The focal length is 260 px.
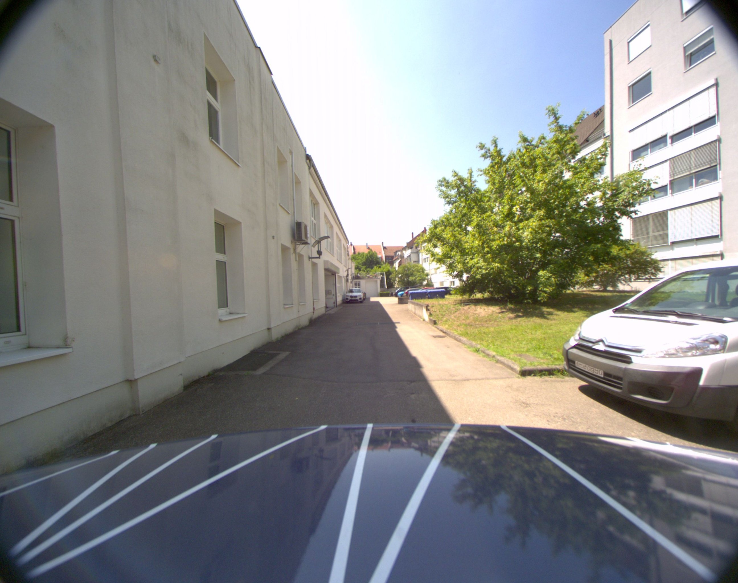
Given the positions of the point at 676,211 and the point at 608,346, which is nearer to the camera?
the point at 608,346

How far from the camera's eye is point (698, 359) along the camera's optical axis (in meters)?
2.51

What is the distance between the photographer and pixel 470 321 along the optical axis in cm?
1023

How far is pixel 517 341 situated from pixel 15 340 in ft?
28.9

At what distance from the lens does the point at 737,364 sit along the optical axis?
7.65 ft

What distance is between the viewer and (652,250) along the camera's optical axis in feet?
56.2

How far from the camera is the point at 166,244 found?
3.93 metres

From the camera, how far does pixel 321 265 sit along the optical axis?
17426mm

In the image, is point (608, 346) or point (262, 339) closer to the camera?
point (608, 346)

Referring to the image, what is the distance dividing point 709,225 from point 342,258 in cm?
2731

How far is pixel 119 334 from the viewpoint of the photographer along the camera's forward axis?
318 cm

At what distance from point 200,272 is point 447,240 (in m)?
10.2

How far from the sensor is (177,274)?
14.0ft

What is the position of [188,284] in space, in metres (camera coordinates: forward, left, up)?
(4.51, 3.17, 0.16)

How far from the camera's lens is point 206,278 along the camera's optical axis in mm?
5015

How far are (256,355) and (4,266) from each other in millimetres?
4784

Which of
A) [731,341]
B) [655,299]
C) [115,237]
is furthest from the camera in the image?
[655,299]

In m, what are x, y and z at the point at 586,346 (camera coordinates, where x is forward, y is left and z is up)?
(3.59, -3.00, -0.72)

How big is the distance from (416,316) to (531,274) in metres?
5.88

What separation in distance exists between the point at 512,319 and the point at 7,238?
11260mm

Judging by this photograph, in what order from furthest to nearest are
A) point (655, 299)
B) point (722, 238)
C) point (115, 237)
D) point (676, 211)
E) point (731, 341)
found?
point (676, 211) > point (722, 238) > point (655, 299) > point (115, 237) > point (731, 341)

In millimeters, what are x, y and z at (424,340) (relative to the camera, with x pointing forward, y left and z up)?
(8918, -1875, -1575)

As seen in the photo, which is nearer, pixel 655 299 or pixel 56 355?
pixel 56 355
